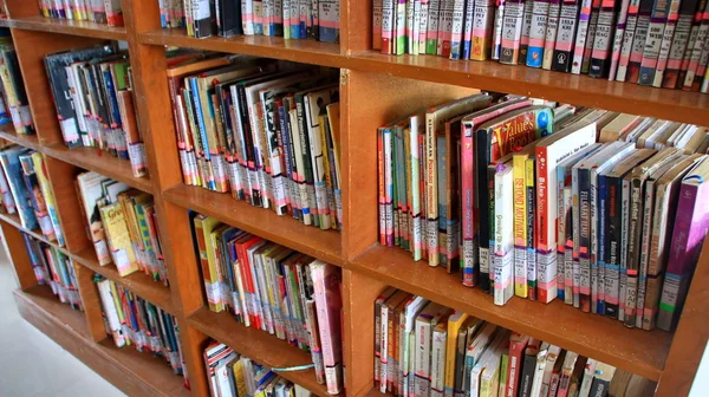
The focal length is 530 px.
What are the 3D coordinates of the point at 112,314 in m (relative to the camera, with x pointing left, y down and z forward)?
(0.91, 0.44, 2.01)

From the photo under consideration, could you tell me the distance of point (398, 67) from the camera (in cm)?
88

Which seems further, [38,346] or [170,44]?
[38,346]

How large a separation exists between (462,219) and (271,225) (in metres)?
0.48

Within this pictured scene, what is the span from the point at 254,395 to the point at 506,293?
0.91m

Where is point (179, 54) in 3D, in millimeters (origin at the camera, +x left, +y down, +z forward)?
(481, -393, 1464)

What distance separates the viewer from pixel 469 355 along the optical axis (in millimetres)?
1092

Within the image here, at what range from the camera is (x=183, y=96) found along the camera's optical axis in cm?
135

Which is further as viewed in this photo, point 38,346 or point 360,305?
point 38,346

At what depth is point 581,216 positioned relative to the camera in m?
0.88

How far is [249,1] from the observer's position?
44.1 inches

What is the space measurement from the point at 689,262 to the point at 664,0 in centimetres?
38

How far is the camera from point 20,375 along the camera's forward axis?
2113 mm

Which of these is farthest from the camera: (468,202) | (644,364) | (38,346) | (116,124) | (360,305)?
(38,346)

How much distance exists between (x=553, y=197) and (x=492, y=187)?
0.10 metres

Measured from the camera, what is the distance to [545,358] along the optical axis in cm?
102

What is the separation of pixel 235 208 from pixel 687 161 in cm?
97

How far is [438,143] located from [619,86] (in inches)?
12.9

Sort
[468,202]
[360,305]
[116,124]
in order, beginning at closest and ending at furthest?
[468,202], [360,305], [116,124]

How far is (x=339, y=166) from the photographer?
1.14 metres

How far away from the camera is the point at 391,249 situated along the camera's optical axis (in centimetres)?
114

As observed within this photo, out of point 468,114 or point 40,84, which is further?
point 40,84

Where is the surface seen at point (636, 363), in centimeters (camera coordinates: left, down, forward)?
(-43, 25, 82)
